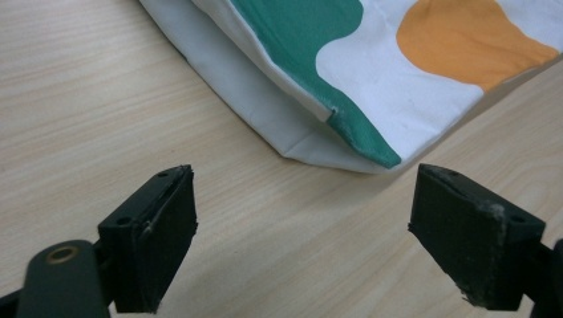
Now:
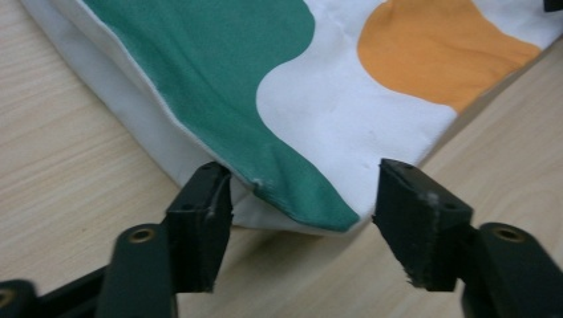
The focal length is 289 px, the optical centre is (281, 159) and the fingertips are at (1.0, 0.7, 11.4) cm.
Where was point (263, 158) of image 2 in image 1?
[334, 97]
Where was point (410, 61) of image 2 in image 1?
[444, 49]
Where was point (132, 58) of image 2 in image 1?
[237, 12]
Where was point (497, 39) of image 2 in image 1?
[520, 40]
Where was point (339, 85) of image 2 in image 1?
[381, 64]
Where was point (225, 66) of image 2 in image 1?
[291, 34]
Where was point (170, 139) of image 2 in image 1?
[245, 87]
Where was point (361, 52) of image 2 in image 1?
[400, 39]
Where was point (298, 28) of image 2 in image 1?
[349, 12]
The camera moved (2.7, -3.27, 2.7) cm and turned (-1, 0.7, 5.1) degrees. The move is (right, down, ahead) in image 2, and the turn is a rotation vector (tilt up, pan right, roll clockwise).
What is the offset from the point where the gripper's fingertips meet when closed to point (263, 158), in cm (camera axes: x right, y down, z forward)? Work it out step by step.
Match in image 1: (334, 97)
Lens distortion: small
Without the rotation = (334, 97) rotated by (1, -0.7, -5.1) degrees = (325, 88)
Parallax in y = 88 − 158 = -70 px
Pixels from centre = 88 − 159 = -71 px
Depth = (focal length × move down − pixels from centre × move ahead) / parallax = (289 × (-3.27) − (-71) × 2.7) / (-70) = (-945.03 − (-191.7)) / (-70) = -753.33 / (-70) = 10.8 cm
Right of the camera = (x − centre x) × depth / focal length = (263 − 281) × 10.8 / 289 = -0.7 cm
Down from the camera = (y − centre y) × depth / focal length = (158 − 159) × 10.8 / 289 = 0.0 cm
From the fingertips = (right, down, depth) − fingertips = (-0.7, 0.0, 10.8) − (1.0, 0.7, 11.4) = (-1.7, -0.7, -0.6) cm
Would the fingertips close on that exact spot? yes
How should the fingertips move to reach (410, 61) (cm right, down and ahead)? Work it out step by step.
Match in image 1: (444, 49)
Lens distortion: small
Without the rotation = (444, 49) rotated by (1, -0.7, -5.1) degrees = (430, 30)
Parallax in y = 30 − 61 = -31 px
Pixels from centre = 30 − 159 = -129 px
Depth = (focal length × move down − pixels from centre × move ahead) / parallax = (289 × (-3.27) − (-129) × 2.7) / (-31) = (-945.03 − (-348.3)) / (-31) = -596.73 / (-31) = 19.2 cm
Right of the camera = (x − centre x) × depth / focal length = (410 − 281) × 19.2 / 289 = 8.6 cm
Down from the camera = (y − centre y) × depth / focal length = (61 − 159) × 19.2 / 289 = -6.5 cm
From the fingertips = (right, down, depth) − fingertips = (8.6, -6.5, 19.2) − (1.0, 0.7, 11.4) = (7.6, -7.2, 7.8) cm
Would the fingertips close on that exact spot? no
